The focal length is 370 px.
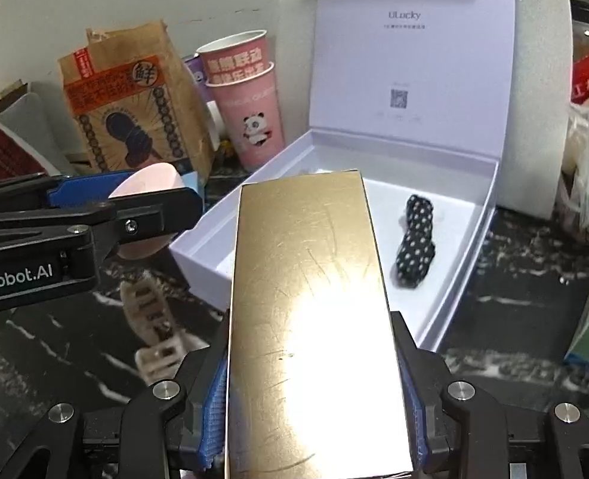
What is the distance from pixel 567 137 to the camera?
0.255 m

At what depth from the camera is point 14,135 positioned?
798mm

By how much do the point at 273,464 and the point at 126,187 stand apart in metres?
0.146

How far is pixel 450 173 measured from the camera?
0.344 meters

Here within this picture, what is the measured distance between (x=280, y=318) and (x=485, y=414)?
58mm

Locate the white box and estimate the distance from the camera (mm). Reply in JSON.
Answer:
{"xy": [452, 244], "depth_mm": 315}

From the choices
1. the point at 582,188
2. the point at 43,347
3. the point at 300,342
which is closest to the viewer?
the point at 300,342

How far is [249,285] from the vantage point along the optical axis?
10.7 cm

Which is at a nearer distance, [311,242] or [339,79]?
[311,242]

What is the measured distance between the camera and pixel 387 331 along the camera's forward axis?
91 millimetres

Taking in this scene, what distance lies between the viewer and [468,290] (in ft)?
0.915

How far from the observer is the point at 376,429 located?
7.6 centimetres

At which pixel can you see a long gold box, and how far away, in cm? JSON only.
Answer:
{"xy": [313, 322], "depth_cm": 9.6}

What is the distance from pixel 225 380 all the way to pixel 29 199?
144 millimetres

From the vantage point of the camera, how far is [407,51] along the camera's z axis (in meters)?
0.322

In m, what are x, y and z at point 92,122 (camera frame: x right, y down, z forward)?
(-0.269, -0.150, 0.416)

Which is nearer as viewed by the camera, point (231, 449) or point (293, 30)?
point (231, 449)

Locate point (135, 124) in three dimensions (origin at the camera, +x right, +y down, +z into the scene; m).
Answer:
(-0.206, -0.144, 0.424)

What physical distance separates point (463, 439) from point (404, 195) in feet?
1.124
